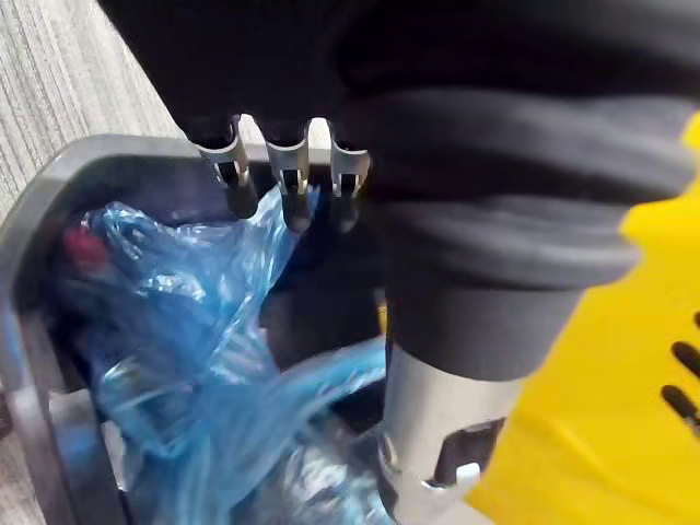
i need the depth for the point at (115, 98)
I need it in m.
0.446 m

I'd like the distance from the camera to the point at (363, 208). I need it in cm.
7.0 cm

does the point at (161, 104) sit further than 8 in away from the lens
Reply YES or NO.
YES

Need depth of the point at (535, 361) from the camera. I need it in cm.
7.5 cm

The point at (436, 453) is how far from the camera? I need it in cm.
8.8 cm

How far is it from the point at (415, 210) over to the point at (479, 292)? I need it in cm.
2.0 cm

